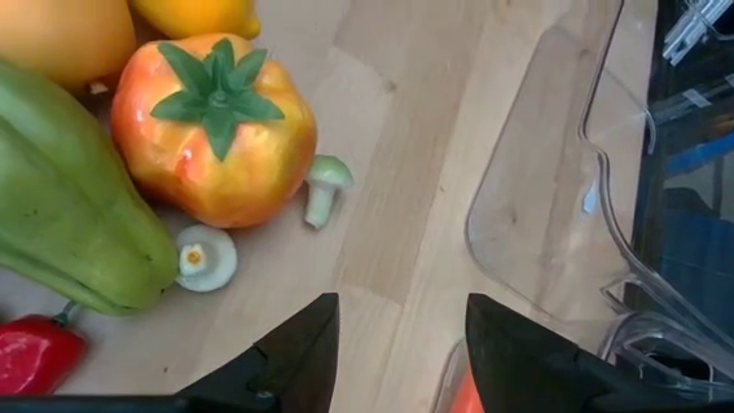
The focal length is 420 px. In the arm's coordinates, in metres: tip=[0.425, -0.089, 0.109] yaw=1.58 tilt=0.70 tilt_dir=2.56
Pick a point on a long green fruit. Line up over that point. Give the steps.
Long green fruit: pixel (42, 194)
Going straight down, the gripper lands at: (291, 319)
Offset right in the image ≈ -0.096 m
Offset up in the image ≈ 0.035 m
Image right, in the arm's axes = (cos(yaw), sin(yaw)) = (cos(1.58), sin(1.58)) = (-0.009, 1.000)
Image up, in the arm's axes = (-sin(yaw), cos(yaw)) = (-1.000, -0.009)
Move = offset right * image right + offset up * image up = -0.096 * (-0.009, 1.000) + 0.035 * (-1.000, -0.009) = (-0.034, -0.096) m
Goal = tip + move = (0.425, -0.089) + (-0.034, -0.096) = (0.391, -0.185) m
Length of the move = sqrt((-0.034)^2 + (-0.096)^2) = 0.102 m
Lined up already (within 0.02 m)? 0.102 >= 0.02, so no
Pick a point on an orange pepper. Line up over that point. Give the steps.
Orange pepper: pixel (216, 123)
Going straight down, the gripper lands at: (291, 319)
Offset right in the image ≈ -0.047 m
Offset up in the image ≈ 0.069 m
Image right, in the arm's axes = (cos(yaw), sin(yaw)) = (cos(1.58), sin(1.58)) = (-0.009, 1.000)
Image up, in the arm's axes = (-sin(yaw), cos(yaw)) = (-1.000, -0.009)
Move = offset right * image right + offset up * image up = -0.047 * (-0.009, 1.000) + 0.069 * (-1.000, -0.009) = (-0.069, -0.048) m
Goal = tip + move = (0.425, -0.089) + (-0.069, -0.048) = (0.356, -0.137) m
Length of the move = sqrt((-0.069)^2 + (-0.048)^2) = 0.084 m
Lined up already (within 0.02 m)? 0.084 >= 0.02, so no
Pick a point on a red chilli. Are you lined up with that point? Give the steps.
Red chilli: pixel (22, 356)
Going straight down, the gripper lands at: (291, 319)
Offset right in the image ≈ -0.104 m
Offset up in the image ≈ -0.014 m
Image right, in the arm's axes = (cos(yaw), sin(yaw)) = (cos(1.58), sin(1.58)) = (-0.009, 1.000)
Image up, in the arm's axes = (-sin(yaw), cos(yaw)) = (-1.000, -0.009)
Move = offset right * image right + offset up * image up = -0.104 * (-0.009, 1.000) + (-0.014) * (-1.000, -0.009) = (0.015, -0.104) m
Goal = tip + move = (0.425, -0.089) + (0.015, -0.104) = (0.440, -0.193) m
Length of the move = sqrt(0.015^2 + (-0.104)^2) = 0.105 m
Lined up (within 0.02 m)? 0.105 >= 0.02, so no
